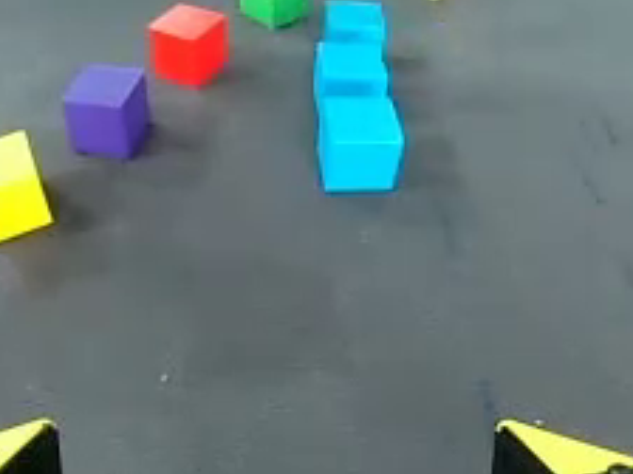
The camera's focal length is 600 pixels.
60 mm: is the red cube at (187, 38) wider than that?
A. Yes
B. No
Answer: B. No
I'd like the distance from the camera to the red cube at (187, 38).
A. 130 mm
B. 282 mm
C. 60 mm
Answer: B. 282 mm
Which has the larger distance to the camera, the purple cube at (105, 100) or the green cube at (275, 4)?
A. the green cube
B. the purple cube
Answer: A. the green cube
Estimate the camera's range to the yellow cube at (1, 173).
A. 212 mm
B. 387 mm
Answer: A. 212 mm
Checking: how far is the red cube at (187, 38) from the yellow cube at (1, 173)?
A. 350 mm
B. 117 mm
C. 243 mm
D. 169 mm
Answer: B. 117 mm
